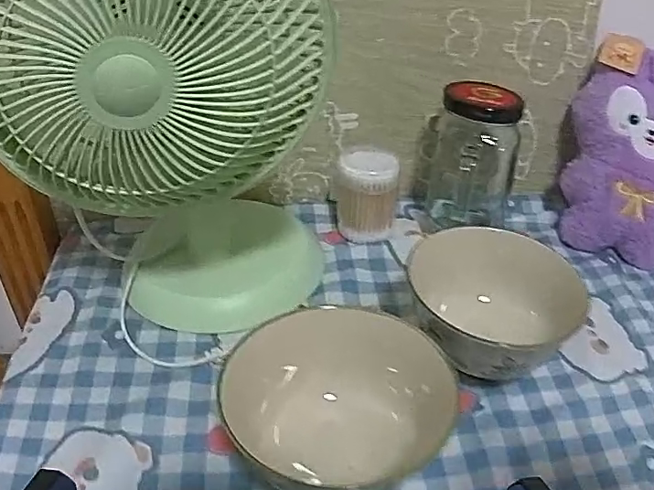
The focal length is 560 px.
**Answer right or left: where is the green fan relative to the purple plush in the photo?**
left

**is the cotton-swab tub at 368,195 more than 10 centimeters across
Answer yes or no.**
no

**Relative to the cotton-swab tub at 368,195, how far left/right, up/down and forward/back is the green fan at 144,94, using the camera's directions? I need it in cm. Positive means right and down and forward.**
-14.1, -0.4, -21.5

**does moving the green fan to the purple plush mean bringing it closer to the camera or farther from the camera?**
farther

